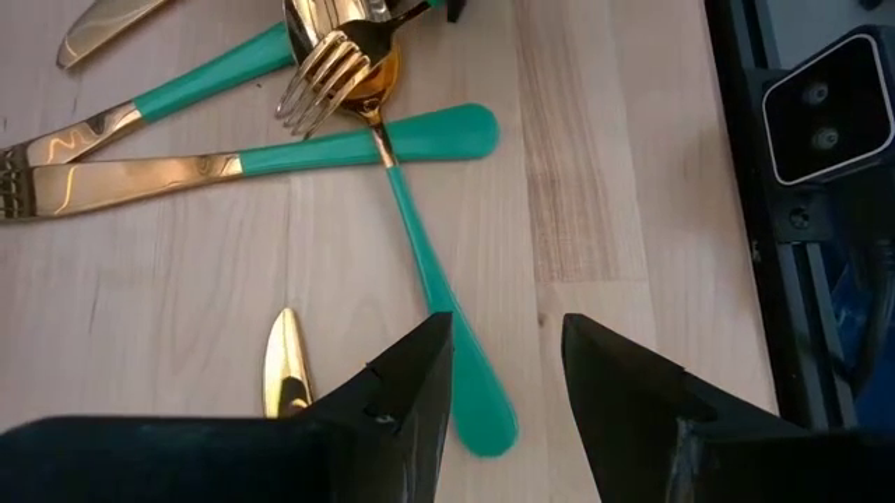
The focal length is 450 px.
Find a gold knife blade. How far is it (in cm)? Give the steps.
Location: (285, 366)
Endpoints: (263, 365), (304, 359)
Size in pixels = sqrt((304 - 263)^2 + (365 - 359)^2) = 41 px
Physical size: about 1.4 cm
Depth = focal length * physical size / size in pixels = 450 * 1.4 / 41 = 15.4 cm
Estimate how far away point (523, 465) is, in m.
0.16
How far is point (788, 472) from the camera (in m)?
0.04
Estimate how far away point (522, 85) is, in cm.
19.7
